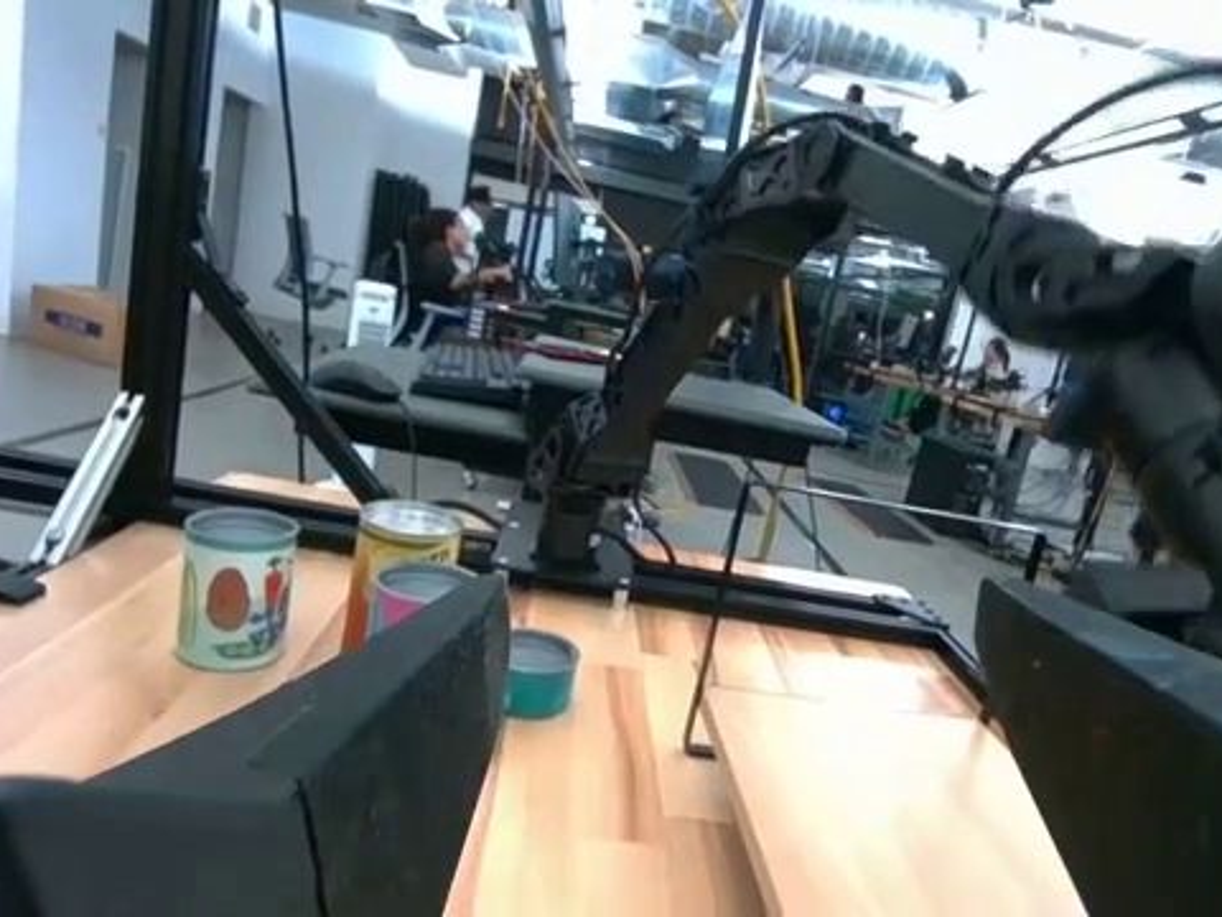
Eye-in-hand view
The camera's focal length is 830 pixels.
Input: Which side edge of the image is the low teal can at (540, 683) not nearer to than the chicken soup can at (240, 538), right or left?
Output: left
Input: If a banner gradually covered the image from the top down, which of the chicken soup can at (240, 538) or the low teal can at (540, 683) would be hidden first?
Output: the chicken soup can
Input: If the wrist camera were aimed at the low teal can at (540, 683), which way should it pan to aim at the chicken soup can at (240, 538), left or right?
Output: left
